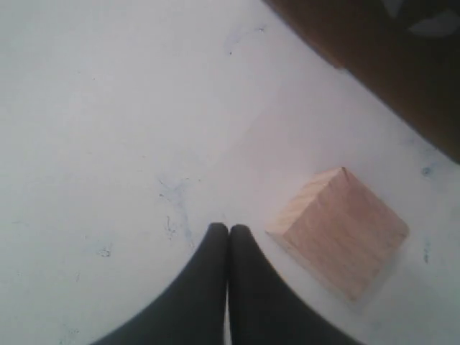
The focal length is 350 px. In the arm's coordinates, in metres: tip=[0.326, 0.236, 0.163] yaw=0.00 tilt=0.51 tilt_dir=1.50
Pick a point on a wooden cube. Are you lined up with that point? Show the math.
Wooden cube: pixel (338, 231)
Spot straight below the gripper: (216, 229)
Offset right in the picture ≈ 0.072 m
Offset up in the picture ≈ 0.003 m
Picture right, in the arm's axes = (cos(yaw), sin(yaw)) = (cos(0.00), sin(0.00)) = (1.000, 0.000)
Picture up, in the arm's axes = (-sin(yaw), cos(yaw)) = (0.000, 1.000)
Move = offset right · picture right + offset up · picture up = 0.072 · (1.000, 0.000) + 0.003 · (0.000, 1.000) = (0.072, 0.003) m
New position = tip + move = (0.326, 0.236) + (0.072, 0.003) = (0.398, 0.239) m
Length of the move = √(0.072² + 0.003²) = 0.072 m
Lined up (within 0.02 m)? 0.072 ≥ 0.02, so no
